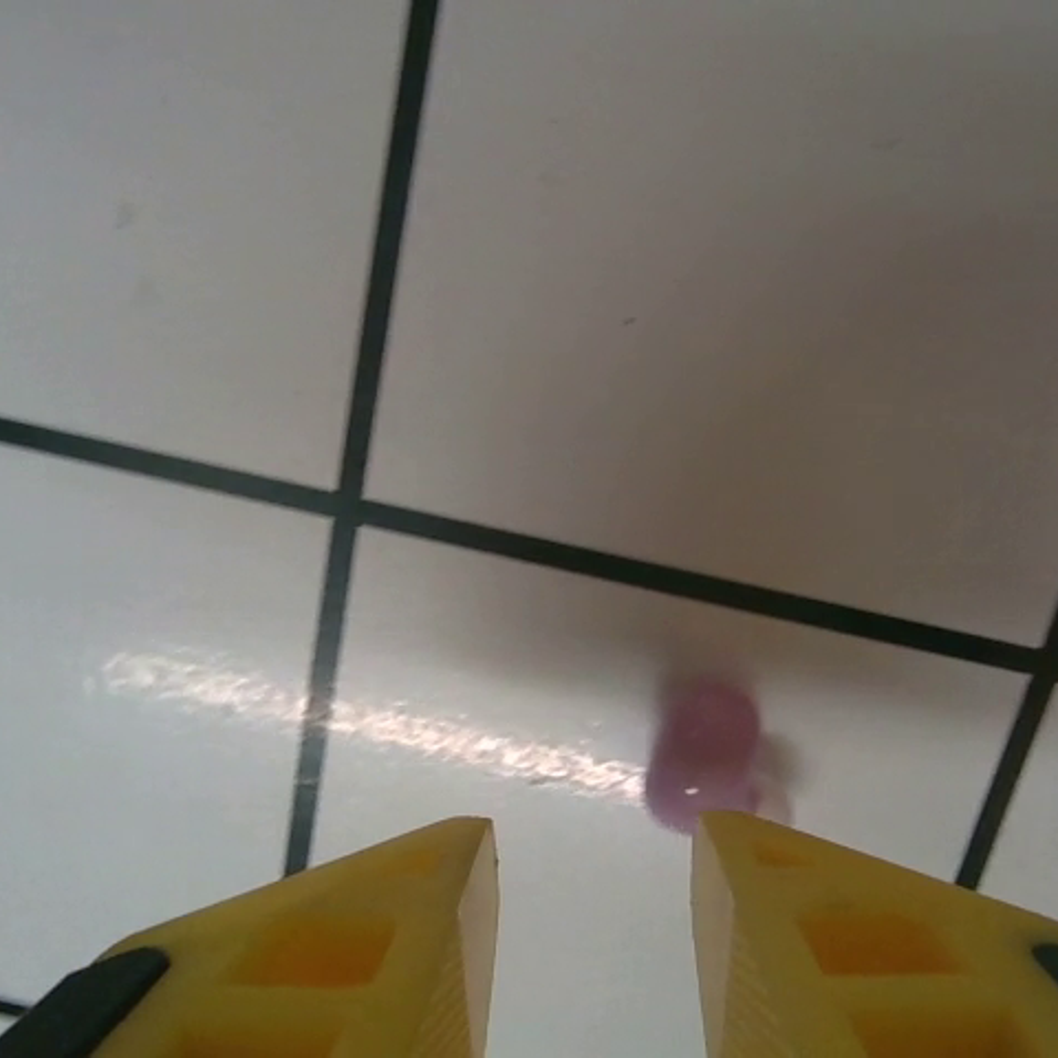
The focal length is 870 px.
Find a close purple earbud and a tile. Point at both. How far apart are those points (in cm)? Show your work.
Close purple earbud: pixel (708, 750), depth: about 12.2 cm
Tile: pixel (796, 267), depth: about 10.9 cm
Gap in the image plane: about 6.5 cm
Depth gap = 12.2 - 10.9 = 1.3 cm
Straight-line distance = sqrt(gap in the image plane^2 + depth gap^2) = sqrt(6.5^2 + 1.3^2) = 6.6 cm
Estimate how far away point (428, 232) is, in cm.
11.2
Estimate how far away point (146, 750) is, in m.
0.133
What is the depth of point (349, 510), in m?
0.122
